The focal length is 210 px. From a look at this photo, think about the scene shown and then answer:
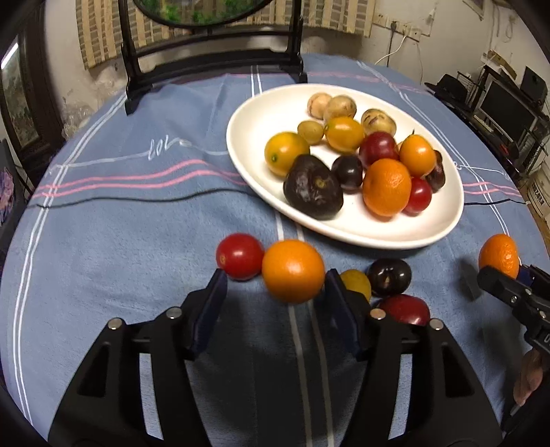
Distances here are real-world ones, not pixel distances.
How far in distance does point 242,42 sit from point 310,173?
40.20 inches

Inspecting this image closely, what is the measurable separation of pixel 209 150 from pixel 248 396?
0.722 ft

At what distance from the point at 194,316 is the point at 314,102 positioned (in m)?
0.254

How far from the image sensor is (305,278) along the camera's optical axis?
104mm

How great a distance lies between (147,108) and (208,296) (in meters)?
0.358

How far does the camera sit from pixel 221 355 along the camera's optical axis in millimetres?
106

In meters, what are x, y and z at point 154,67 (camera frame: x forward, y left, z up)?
(0.300, 0.248, 0.310)

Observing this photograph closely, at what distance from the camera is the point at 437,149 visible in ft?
0.650

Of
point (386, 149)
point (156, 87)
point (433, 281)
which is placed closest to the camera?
point (433, 281)

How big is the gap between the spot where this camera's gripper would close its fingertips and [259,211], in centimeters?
4.7

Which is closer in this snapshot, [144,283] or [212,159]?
[144,283]

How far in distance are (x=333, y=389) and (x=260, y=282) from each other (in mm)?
87

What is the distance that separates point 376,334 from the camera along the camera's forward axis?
0.213ft

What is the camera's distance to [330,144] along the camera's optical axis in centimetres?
20.2

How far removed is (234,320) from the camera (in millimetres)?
119

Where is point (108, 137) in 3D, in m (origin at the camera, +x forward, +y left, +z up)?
(0.236, 0.260, 0.126)

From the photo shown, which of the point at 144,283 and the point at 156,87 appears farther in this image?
the point at 156,87

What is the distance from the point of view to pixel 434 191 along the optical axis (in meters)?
0.180

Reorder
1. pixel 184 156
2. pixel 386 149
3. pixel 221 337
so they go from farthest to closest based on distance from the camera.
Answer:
pixel 184 156 > pixel 386 149 > pixel 221 337

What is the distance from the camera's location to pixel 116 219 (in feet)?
0.504

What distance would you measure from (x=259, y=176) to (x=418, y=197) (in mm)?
136

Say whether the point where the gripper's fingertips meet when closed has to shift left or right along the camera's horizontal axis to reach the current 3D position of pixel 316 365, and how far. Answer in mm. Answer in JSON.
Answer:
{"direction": "right", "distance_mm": 26}

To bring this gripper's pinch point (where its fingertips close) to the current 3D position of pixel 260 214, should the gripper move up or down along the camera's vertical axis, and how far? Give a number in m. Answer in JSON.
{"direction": "up", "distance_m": 0.037}

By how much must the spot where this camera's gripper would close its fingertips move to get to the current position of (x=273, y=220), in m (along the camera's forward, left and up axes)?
(0.019, 0.000, 0.033)

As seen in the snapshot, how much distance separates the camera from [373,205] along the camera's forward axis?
149 millimetres

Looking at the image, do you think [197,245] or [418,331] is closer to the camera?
[418,331]

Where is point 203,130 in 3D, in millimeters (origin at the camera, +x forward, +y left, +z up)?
(229, 86, 105)
